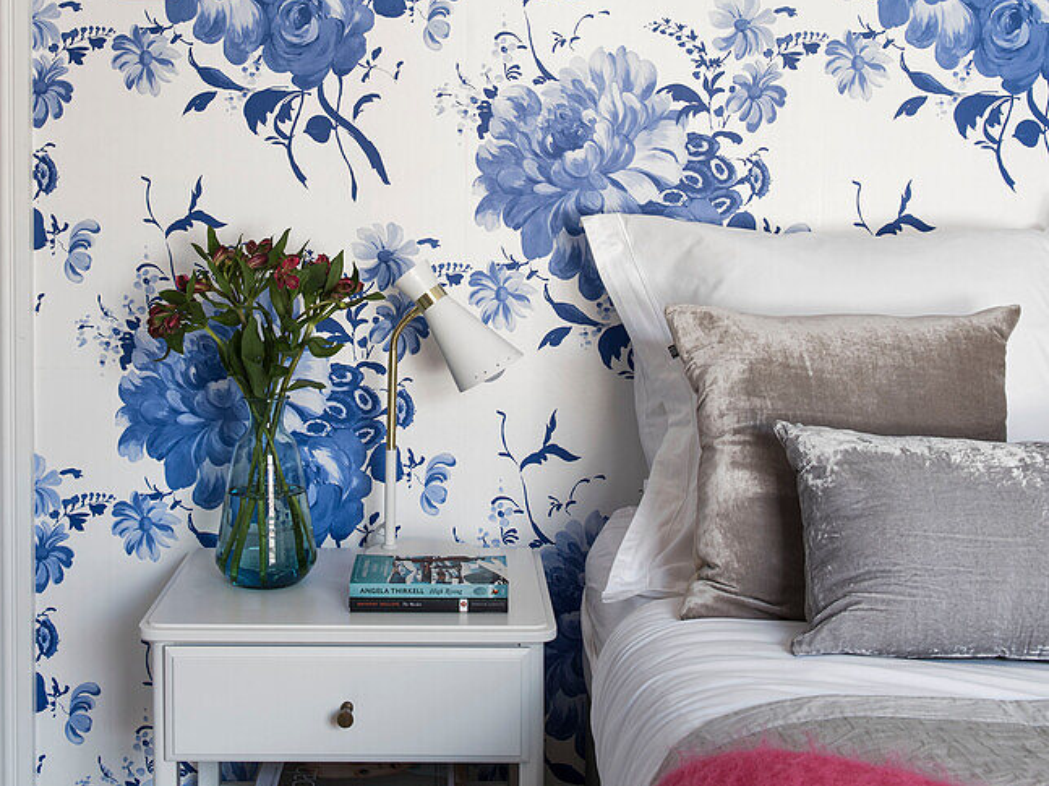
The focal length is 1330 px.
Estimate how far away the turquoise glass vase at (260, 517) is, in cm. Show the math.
Edges: (279, 428), (260, 589)
True span ~ 23.2 cm
Apparent span = sqrt((279 - 260)**2 + (589 - 428)**2) = 162 px
Distance = focal length * true span / apparent span = 1330 * 23.2 / 162 = 190.5 cm
